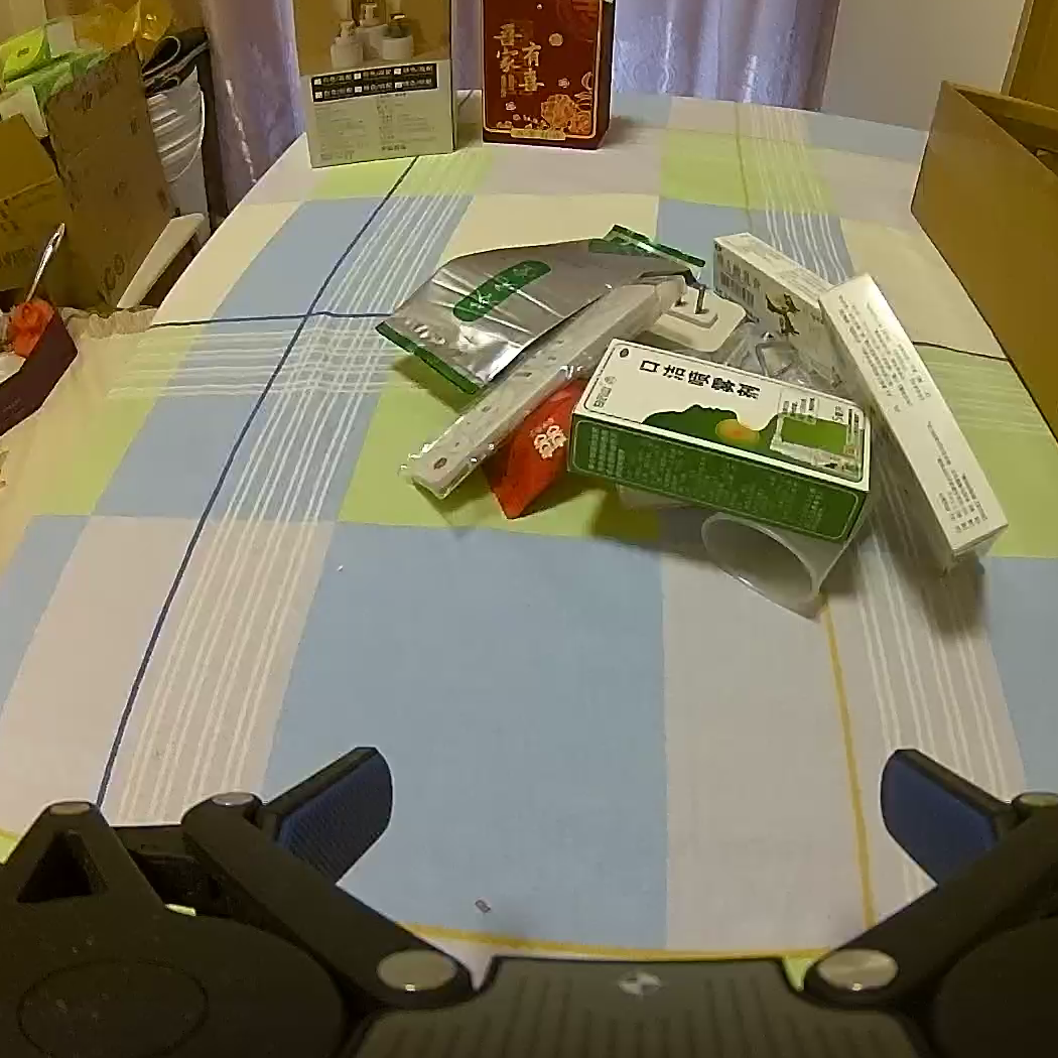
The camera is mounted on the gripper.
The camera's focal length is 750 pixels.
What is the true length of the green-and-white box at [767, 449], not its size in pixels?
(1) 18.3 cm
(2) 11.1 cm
2

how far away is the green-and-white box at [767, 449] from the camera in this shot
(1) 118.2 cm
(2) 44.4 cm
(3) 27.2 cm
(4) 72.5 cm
3

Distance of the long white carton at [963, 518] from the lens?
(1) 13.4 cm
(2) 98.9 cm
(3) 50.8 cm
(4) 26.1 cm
4

